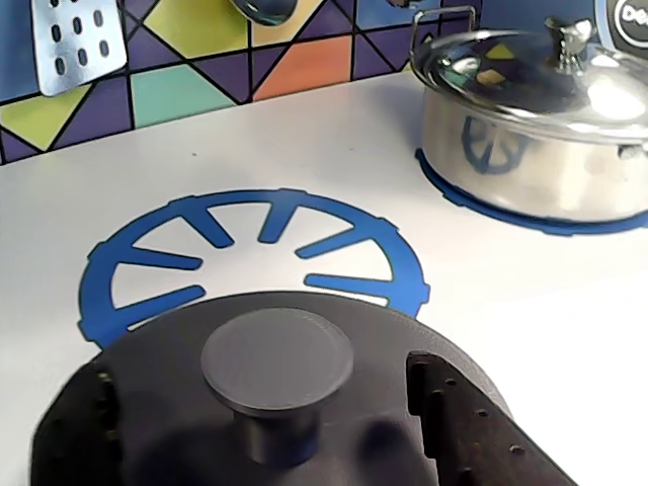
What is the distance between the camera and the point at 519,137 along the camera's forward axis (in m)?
0.220

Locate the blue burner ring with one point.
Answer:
(143, 258)

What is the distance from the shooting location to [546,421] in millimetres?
153

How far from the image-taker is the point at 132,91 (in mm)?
291

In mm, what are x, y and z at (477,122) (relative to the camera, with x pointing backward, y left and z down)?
(-226, -45, -40)

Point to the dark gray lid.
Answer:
(375,345)

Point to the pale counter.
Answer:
[305,142]

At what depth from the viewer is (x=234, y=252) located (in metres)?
0.213

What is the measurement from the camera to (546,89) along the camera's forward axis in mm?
225

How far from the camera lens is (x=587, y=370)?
0.169 m

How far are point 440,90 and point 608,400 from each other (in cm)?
12.6

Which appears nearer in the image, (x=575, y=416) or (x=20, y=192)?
(x=575, y=416)

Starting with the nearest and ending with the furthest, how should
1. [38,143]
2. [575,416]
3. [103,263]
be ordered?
[575,416], [103,263], [38,143]

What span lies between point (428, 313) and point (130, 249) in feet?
0.324

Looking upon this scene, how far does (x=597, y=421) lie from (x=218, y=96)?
0.769 ft

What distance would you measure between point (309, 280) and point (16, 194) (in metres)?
0.126

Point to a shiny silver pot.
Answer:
[527, 133]

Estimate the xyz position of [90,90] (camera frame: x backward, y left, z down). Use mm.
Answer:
(-279, 111, -64)

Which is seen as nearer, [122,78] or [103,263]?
[103,263]

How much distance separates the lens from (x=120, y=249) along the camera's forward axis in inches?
8.42

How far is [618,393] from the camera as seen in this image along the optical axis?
162 mm
